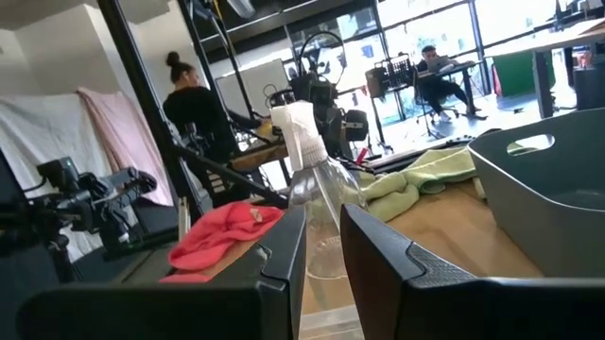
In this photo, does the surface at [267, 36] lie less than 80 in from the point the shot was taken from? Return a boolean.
False
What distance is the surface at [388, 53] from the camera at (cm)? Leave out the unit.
425.7
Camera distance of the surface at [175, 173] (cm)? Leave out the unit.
77.0
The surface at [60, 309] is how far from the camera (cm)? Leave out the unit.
3.3
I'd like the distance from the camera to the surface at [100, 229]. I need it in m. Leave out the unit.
0.816
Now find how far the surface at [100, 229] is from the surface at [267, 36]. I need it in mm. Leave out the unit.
4248
